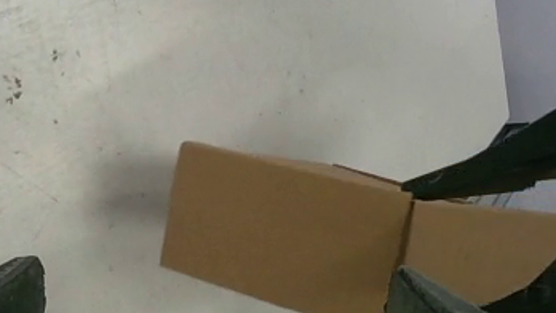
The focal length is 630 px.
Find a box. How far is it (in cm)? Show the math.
Pixel: (305, 237)
Edges: (169, 210), (520, 287)
Span in pixels = √((520 − 169)² + (287 − 210)²) = 359 px
Real span ≈ 13.0 cm
Distance = focal length × real span ÷ span in pixels = 630 × 13.0 ÷ 359 = 22.8 cm
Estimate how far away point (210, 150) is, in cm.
23.6
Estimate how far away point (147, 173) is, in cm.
31.3
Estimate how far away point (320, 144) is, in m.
0.43
